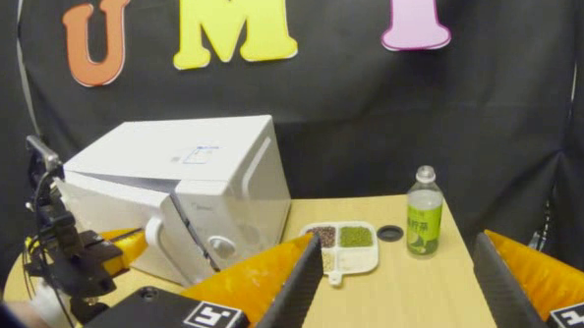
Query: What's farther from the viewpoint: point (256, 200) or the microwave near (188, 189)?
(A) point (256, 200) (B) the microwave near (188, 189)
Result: A
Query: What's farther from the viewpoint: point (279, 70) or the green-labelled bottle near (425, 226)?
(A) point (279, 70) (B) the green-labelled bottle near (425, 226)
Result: A
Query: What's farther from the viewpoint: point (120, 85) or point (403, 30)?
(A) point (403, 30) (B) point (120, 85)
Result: B
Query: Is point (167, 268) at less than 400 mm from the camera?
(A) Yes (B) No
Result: B
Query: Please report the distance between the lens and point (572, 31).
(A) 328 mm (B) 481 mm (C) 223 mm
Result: B
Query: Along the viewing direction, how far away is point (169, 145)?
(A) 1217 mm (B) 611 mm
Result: B
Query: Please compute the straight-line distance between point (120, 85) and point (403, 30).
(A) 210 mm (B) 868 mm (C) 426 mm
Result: B
